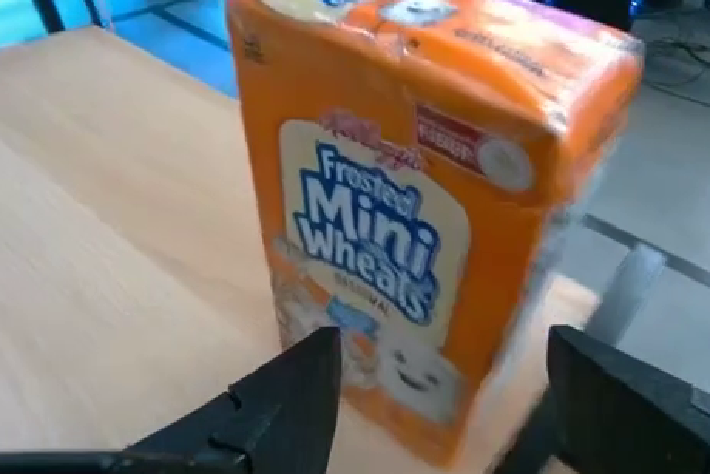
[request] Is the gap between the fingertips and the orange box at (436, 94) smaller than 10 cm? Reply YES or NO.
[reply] YES
